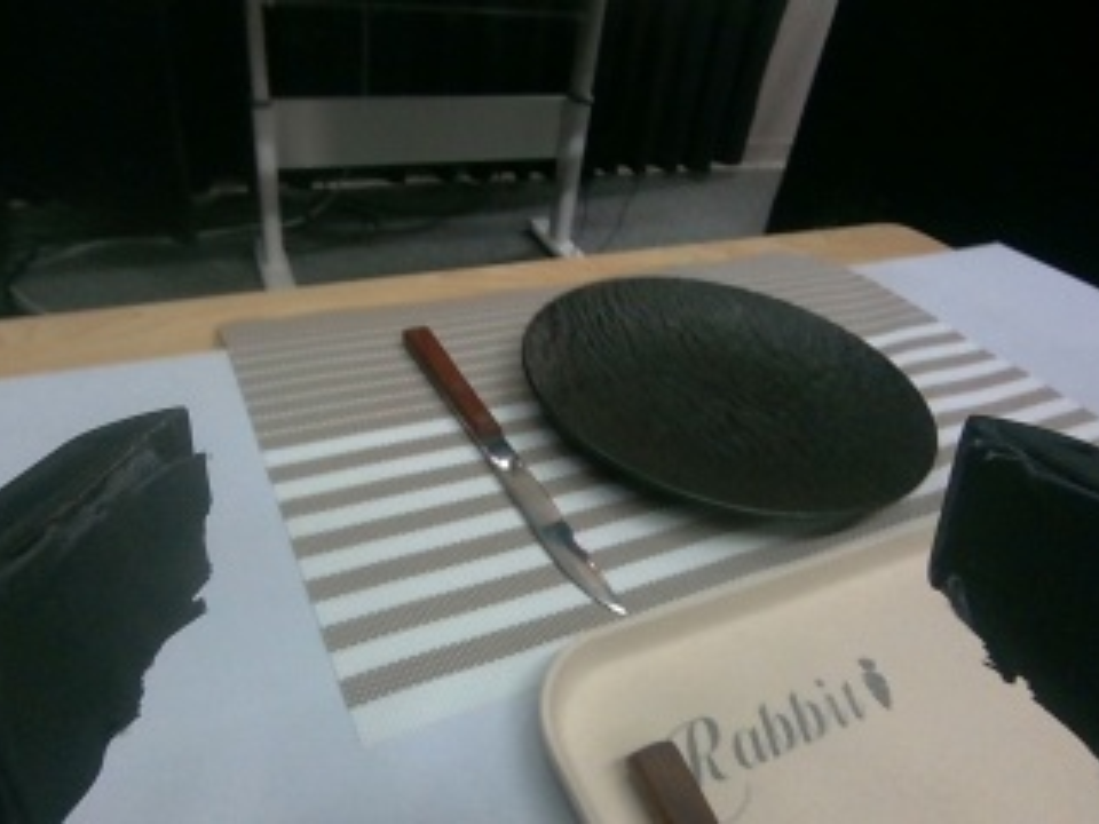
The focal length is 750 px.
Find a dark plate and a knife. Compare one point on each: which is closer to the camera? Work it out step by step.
Dark plate: pixel (709, 386), depth ≈ 39.9 cm
Knife: pixel (527, 489), depth ≈ 32.8 cm
Comparison: 32.8 < 39.9
Closer to the camera: knife
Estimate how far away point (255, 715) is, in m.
0.236
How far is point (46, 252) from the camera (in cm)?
174.6
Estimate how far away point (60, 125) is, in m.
1.572
